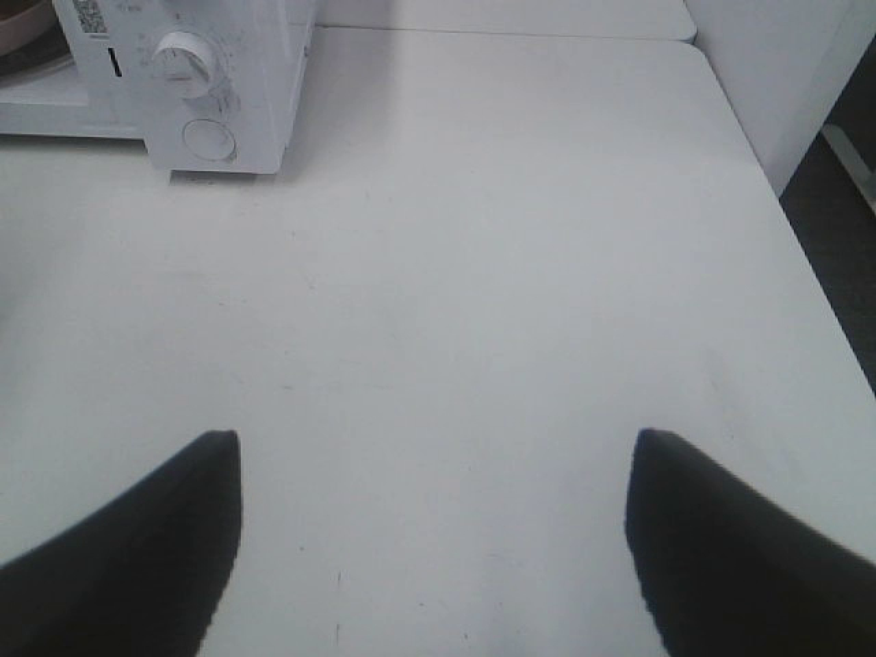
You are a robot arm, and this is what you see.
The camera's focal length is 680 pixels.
Need the vertical delta between the gripper's pointing axis and the round button at pixel (208, 137) in tool coordinates.
8 mm up.
What horizontal-and-vertical displacement aligns the gripper with the microwave at pixel (196, 78)?
[A] 144 mm left; 49 mm up [B] 144 mm right; 49 mm down [C] 144 mm left; 49 mm down [D] 144 mm right; 49 mm up
[A]
If I wanted my jaws lined up with the round button at pixel (208, 137), how far would I slide sideways?
[A] 153 mm left [B] 153 mm right
[A]
